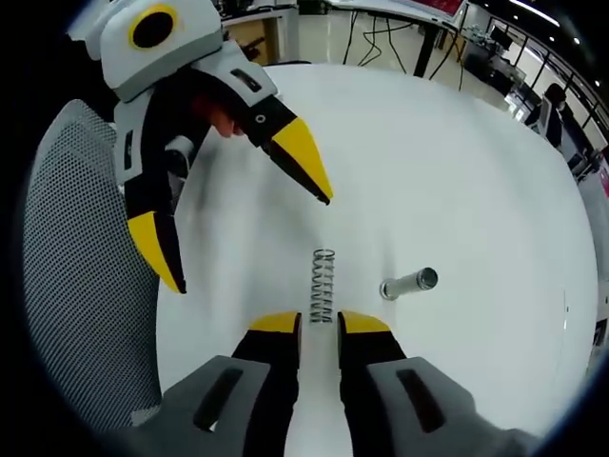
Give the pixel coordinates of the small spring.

column 324, row 284

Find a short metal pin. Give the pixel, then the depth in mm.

column 409, row 283, 96 millimetres

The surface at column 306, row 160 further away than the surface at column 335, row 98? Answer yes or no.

no

